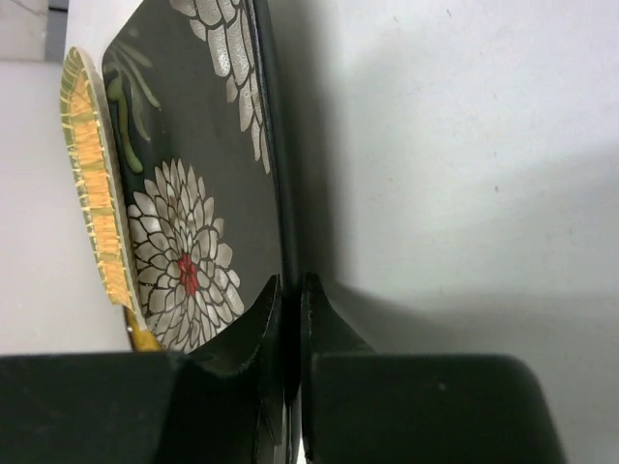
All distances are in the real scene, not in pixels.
Q1. How far would I have to move to get from the point at <244, 122> to the point at <383, 250> in a straight line?
A1. 74 mm

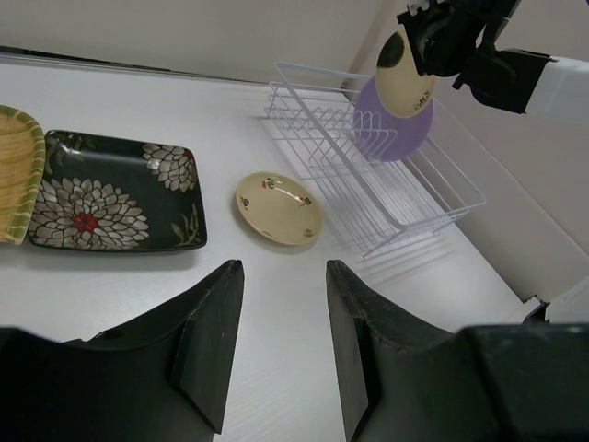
Q2. How far would I have to move to get from the point at <519, 38> to the point at <293, 226> in a straight line?
A2. 597 mm

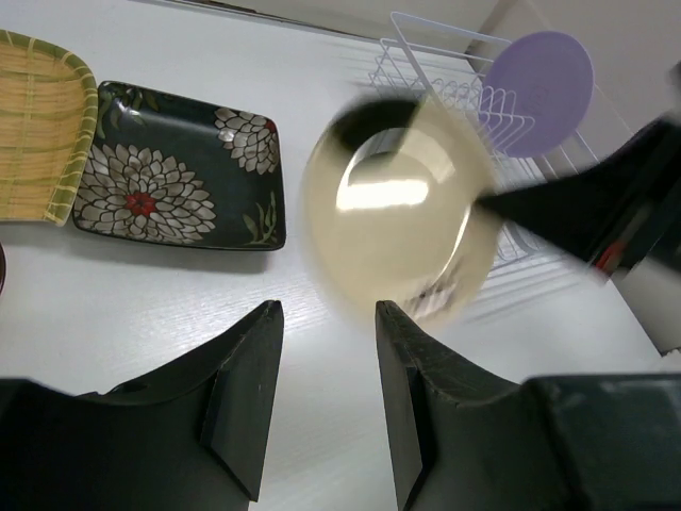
Q3. How far would I have to move to get from the point at <159, 364> to the point at <503, 127> in a straight line?
A3. 655 mm

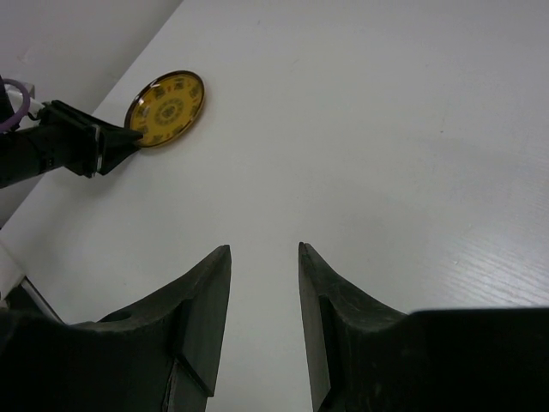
Q4. How far would I have to move to get from the point at <461, 47> to the point at <302, 142> in a straight line?
A4. 217 mm

